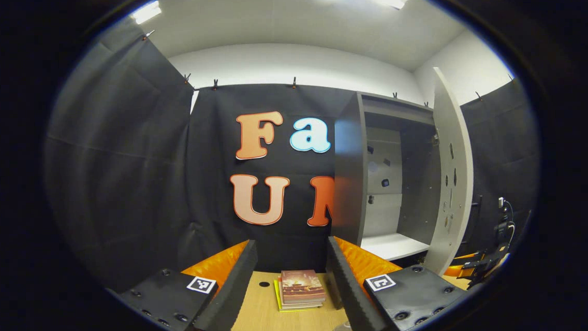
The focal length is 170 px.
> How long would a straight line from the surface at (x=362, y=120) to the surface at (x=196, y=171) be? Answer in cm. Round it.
They're about 95 centimetres apart.
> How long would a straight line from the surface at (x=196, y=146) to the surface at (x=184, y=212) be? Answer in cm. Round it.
They're about 48 centimetres apart.
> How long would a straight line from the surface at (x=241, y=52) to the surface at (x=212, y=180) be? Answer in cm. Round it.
They're about 178 centimetres apart.
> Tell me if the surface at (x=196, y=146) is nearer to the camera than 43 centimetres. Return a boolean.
False
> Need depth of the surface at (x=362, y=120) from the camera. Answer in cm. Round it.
Around 46 centimetres.
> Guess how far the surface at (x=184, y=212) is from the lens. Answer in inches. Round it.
Approximately 31 inches.
